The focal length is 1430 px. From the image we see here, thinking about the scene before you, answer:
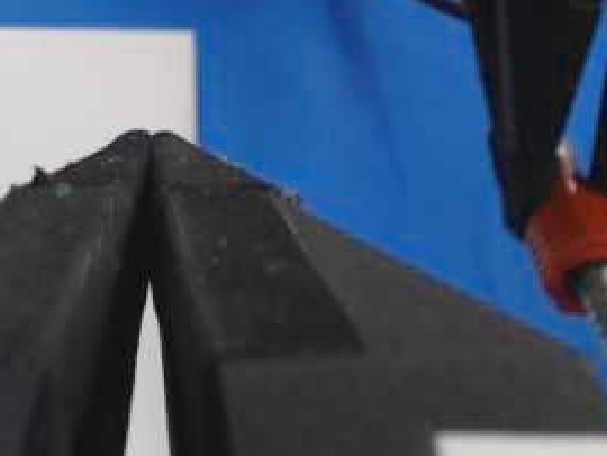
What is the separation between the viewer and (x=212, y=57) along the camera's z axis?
0.59 meters

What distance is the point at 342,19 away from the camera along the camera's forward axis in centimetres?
61.7

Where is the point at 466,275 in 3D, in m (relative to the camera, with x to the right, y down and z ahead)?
(0.054, 0.016, 0.492)

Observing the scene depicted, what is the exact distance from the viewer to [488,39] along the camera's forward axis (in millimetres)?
353

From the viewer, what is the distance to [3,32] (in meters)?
0.59

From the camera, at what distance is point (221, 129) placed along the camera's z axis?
0.55 m

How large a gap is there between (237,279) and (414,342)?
1.4 centimetres

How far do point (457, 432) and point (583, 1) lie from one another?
0.29 meters

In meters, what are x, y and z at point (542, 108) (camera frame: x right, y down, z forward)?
(0.055, -0.028, 0.338)

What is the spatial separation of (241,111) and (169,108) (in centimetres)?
2.9

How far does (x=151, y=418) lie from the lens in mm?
420

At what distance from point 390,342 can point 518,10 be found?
28.0cm

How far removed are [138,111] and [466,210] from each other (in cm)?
12.8

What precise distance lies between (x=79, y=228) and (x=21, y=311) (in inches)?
0.80

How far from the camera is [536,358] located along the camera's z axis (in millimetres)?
63

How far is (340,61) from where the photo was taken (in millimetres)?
593

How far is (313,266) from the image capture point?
0.258ft

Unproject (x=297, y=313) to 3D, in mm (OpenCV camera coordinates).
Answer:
(0, 4, 70)
